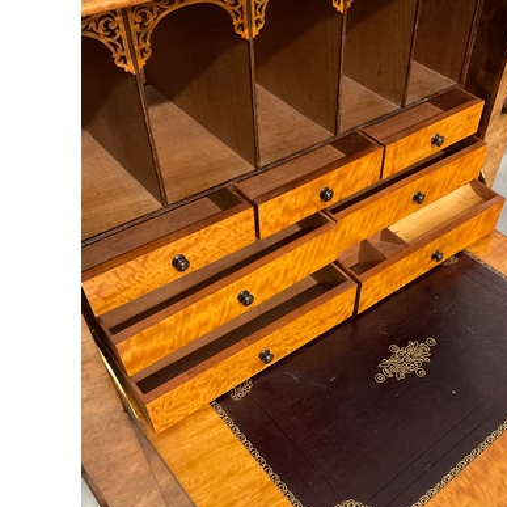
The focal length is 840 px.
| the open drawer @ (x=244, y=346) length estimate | 0.37m |
